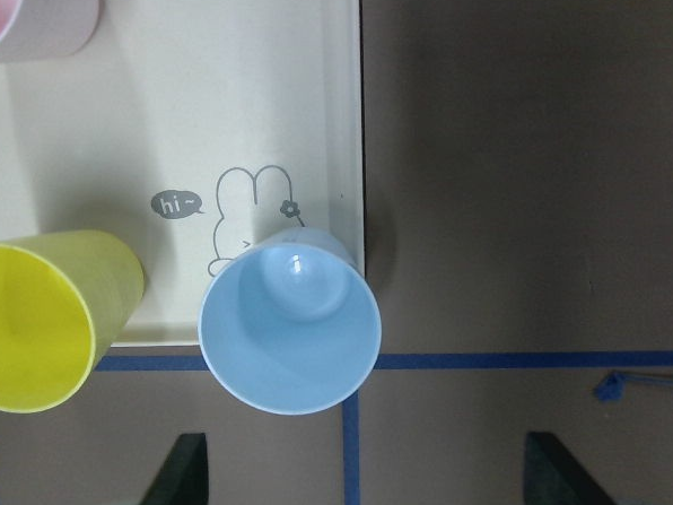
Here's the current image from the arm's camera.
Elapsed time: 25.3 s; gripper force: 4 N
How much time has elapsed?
The elapsed time is 25.3 s.
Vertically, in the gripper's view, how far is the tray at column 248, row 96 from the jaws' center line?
Shift 127 millimeters up to line up.
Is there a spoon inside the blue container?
No, the blue container is empty.
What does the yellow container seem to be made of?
Smooth plastic
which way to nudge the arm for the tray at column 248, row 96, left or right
Left!
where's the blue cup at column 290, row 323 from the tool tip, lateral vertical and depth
Estimate: 36 millimeters to the left, 5 millimeters up and 134 millimeters forward.
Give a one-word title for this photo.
Cups
